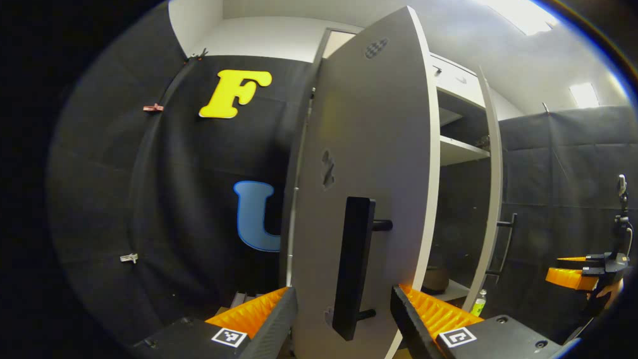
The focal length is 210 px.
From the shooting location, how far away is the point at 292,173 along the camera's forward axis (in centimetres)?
38.6

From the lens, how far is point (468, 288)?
1.236 feet

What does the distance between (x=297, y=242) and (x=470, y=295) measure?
0.508 meters

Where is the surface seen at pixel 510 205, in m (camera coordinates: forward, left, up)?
(0.865, -1.241, -0.161)

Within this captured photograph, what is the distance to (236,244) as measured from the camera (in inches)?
31.99

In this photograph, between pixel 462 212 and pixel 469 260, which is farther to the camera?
pixel 462 212

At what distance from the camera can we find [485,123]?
0.446 meters

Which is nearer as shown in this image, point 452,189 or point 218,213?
point 452,189

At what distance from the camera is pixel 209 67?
0.823 m

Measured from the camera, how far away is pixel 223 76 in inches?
33.02

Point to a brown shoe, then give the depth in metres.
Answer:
(436, 277), 0.387 metres

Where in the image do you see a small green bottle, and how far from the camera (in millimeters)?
(478, 303), 512 millimeters

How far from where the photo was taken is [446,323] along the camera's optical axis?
6.3 centimetres

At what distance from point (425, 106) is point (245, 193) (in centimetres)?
82.3

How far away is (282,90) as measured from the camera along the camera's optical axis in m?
0.923

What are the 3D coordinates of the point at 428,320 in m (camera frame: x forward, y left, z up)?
(0.073, -0.058, -0.088)

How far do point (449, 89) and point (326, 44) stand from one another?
36.9cm

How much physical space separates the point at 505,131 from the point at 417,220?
60.12 inches

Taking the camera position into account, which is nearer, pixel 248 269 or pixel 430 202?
pixel 430 202
